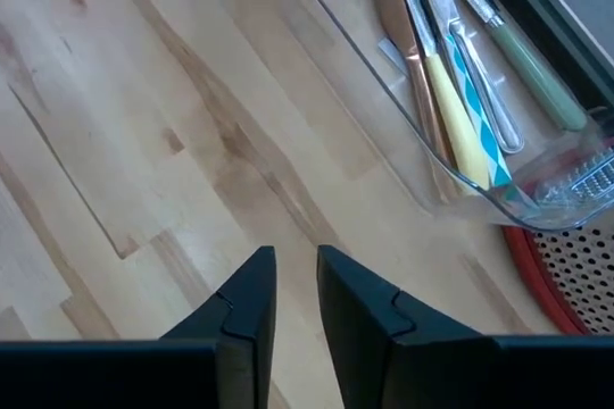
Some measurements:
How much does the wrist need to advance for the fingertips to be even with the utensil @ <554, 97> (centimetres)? approximately 19.0cm
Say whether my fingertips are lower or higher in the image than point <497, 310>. higher
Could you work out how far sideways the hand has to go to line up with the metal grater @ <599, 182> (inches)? right by 6.7in
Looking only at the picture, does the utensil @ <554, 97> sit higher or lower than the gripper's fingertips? higher
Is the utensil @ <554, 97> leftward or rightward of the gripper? right
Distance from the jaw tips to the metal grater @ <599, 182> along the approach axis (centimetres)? approximately 9.6cm
